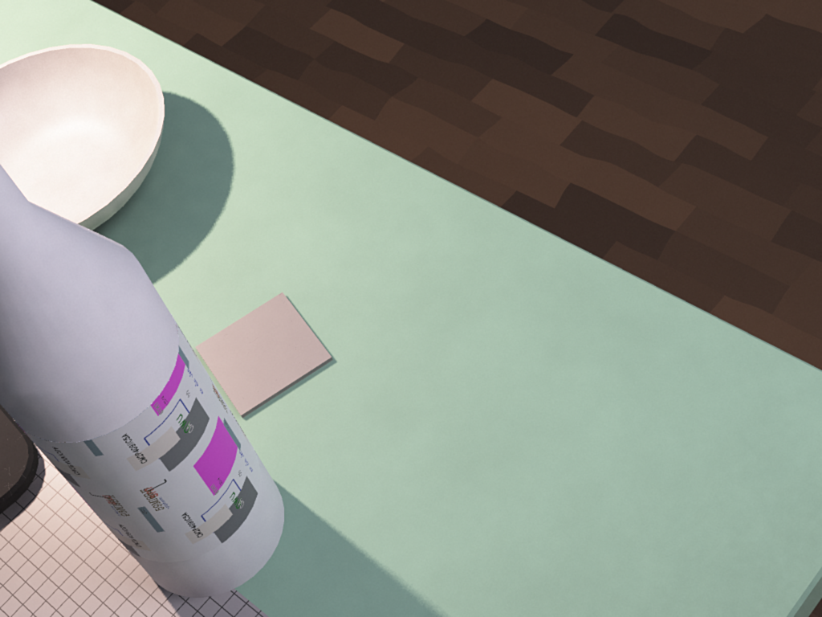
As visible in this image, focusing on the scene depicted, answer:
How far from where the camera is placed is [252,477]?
61.3 cm

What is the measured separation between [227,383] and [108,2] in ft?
4.862

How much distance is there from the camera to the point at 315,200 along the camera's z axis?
777 millimetres

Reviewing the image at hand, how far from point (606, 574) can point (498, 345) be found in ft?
0.462

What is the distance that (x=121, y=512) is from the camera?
570 mm

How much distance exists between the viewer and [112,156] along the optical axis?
83.1 centimetres

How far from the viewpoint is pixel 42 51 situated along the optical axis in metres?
0.846

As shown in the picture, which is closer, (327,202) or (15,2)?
(327,202)

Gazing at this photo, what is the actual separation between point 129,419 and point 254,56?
1441mm

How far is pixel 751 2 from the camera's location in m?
1.749

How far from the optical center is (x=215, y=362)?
2.358 feet

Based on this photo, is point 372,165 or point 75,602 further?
point 372,165

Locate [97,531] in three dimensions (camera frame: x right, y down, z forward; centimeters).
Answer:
(-16.0, 11.4, 67.4)

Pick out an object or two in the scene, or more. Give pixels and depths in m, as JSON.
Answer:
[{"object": "bowl", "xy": [79, 128], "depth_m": 0.853}]

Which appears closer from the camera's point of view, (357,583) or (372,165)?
(357,583)

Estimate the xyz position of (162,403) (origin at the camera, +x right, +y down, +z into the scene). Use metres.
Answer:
(-0.100, 0.038, 0.530)

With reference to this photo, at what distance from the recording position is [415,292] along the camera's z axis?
72.1 centimetres

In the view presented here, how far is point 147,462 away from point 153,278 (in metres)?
0.244
